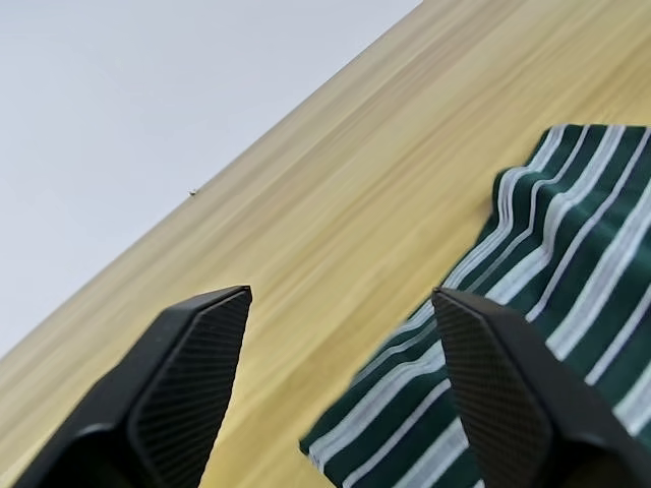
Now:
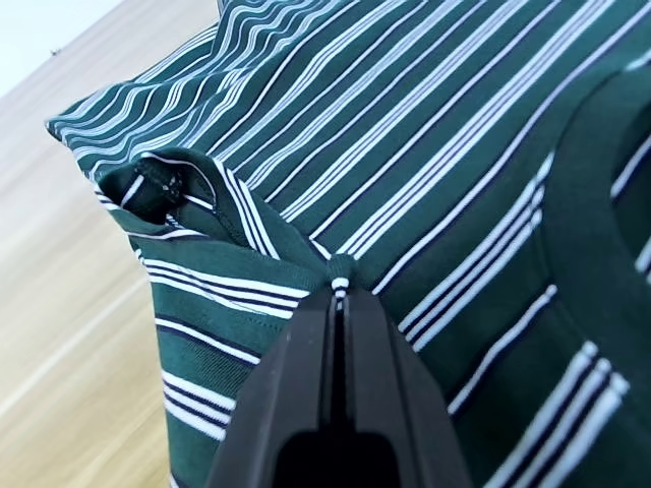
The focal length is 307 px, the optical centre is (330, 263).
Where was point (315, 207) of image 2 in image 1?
moved
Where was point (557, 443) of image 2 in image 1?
out of view
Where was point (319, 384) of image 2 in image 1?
on the gripper
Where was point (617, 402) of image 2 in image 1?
out of view
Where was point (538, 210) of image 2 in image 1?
out of view
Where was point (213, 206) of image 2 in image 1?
out of view
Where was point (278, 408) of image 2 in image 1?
on the gripper
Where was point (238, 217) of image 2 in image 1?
out of view
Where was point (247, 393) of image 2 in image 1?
on the gripper
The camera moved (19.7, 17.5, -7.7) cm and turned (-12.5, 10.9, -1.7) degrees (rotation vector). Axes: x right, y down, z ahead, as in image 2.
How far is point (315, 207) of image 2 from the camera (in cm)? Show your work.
Same point in image 1: it moved, so can't triangulate
Depth ≈ 10.7 cm
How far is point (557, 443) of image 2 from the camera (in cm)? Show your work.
Same point in image 1: out of view, so can't triangulate
Depth ≈ 5.8 cm
